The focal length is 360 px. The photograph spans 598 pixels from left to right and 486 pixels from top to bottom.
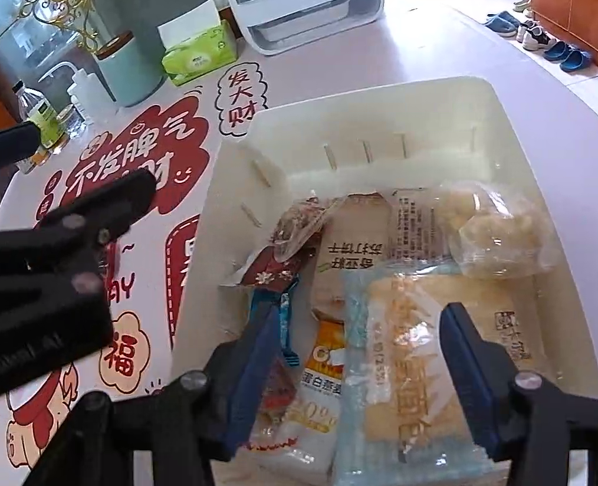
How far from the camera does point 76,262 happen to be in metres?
0.084

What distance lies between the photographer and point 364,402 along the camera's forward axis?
17.2 centimetres

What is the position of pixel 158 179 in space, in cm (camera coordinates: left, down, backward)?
(19.7, -8.3, -46.7)

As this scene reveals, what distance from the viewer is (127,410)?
0.073 m

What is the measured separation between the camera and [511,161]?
22.8 centimetres

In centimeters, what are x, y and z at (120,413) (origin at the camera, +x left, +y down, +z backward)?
(4.4, 4.0, -7.1)

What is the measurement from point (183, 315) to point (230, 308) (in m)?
0.056

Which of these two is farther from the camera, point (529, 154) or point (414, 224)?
point (529, 154)

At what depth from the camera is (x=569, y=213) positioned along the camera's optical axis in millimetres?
253

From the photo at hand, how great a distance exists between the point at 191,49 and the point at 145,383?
54.2 centimetres

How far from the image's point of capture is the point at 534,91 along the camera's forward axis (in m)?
0.340

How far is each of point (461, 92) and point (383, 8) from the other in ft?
1.187

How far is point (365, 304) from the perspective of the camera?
223mm

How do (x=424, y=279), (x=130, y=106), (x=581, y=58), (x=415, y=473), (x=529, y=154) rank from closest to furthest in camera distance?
(x=415, y=473) < (x=424, y=279) < (x=529, y=154) < (x=130, y=106) < (x=581, y=58)

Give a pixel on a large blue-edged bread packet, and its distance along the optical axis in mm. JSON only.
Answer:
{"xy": [417, 377], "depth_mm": 161}

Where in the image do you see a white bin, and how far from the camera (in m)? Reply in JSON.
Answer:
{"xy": [437, 134], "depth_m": 0.313}

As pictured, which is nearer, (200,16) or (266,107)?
(266,107)

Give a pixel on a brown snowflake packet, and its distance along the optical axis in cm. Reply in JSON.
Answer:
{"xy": [270, 273], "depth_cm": 27.7}

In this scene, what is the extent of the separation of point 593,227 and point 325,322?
24.7 cm

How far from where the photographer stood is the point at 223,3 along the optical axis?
0.565 meters
